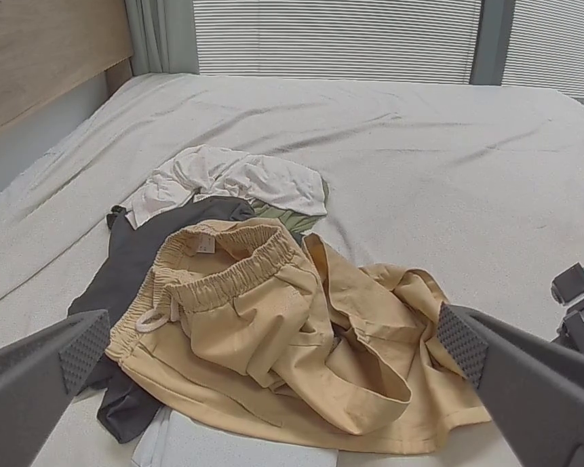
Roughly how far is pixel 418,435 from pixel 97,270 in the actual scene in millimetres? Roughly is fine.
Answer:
about 423 millimetres
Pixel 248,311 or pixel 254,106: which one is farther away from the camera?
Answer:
pixel 254,106
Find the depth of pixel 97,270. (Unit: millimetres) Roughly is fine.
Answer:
about 447 millimetres
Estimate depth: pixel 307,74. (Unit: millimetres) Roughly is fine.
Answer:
about 1407 millimetres
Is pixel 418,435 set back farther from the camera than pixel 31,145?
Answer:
no
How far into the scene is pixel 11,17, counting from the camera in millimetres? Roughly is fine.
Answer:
about 513 millimetres
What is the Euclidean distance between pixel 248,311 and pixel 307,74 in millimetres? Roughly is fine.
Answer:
about 1322 millimetres
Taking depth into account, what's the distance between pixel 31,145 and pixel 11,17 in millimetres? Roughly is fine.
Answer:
about 315 millimetres
